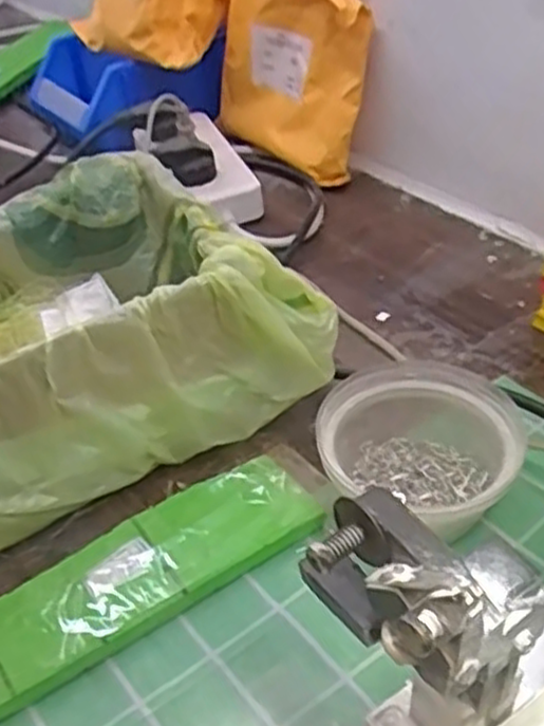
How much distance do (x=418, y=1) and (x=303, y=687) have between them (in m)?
0.490

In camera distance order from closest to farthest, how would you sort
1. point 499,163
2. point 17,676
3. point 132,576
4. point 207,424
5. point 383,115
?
point 17,676 → point 132,576 → point 207,424 → point 499,163 → point 383,115

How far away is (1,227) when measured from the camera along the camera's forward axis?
1.470 feet

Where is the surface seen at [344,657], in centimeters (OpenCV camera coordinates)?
(3.2, 13.1, 34.2)

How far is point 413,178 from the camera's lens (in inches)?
26.68

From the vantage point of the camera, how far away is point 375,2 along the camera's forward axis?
0.628m

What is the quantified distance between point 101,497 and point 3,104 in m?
0.589

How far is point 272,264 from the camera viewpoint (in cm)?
41.3

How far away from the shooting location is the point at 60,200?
1.497 ft

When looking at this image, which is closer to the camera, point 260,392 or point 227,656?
point 227,656

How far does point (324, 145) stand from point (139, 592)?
424mm

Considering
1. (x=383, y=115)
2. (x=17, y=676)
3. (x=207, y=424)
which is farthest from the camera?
(x=383, y=115)

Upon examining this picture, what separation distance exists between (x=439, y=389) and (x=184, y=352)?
0.134 m

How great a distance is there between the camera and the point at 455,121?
629mm

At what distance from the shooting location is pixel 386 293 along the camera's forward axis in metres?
0.559

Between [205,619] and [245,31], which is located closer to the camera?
[205,619]

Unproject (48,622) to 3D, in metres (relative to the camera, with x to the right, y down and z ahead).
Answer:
(-0.101, 0.118, 0.351)

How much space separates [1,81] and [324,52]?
1.231ft

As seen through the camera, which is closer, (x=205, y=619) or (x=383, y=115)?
(x=205, y=619)

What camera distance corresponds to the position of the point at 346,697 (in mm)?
328

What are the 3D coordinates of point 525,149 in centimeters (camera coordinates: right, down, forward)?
(18.2, -15.2, 58.6)

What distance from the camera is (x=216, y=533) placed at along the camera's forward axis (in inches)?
15.29

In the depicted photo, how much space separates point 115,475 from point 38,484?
0.127 ft
